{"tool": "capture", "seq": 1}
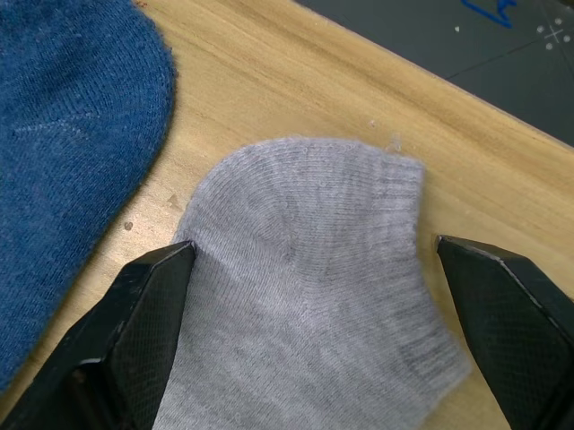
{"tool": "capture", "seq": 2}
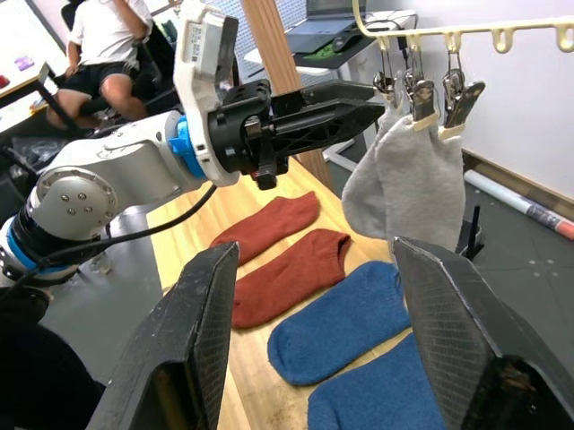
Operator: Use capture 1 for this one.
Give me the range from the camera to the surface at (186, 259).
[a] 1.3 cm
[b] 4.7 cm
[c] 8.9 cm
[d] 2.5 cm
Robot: c
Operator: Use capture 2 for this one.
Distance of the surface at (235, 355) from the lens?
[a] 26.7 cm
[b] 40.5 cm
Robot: b
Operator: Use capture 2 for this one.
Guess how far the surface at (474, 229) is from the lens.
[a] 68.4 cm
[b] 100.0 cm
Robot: b
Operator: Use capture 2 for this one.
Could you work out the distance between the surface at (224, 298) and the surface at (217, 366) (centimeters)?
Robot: 1.5 cm
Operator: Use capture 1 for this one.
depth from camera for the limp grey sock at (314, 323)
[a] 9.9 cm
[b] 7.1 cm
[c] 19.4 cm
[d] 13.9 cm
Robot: a
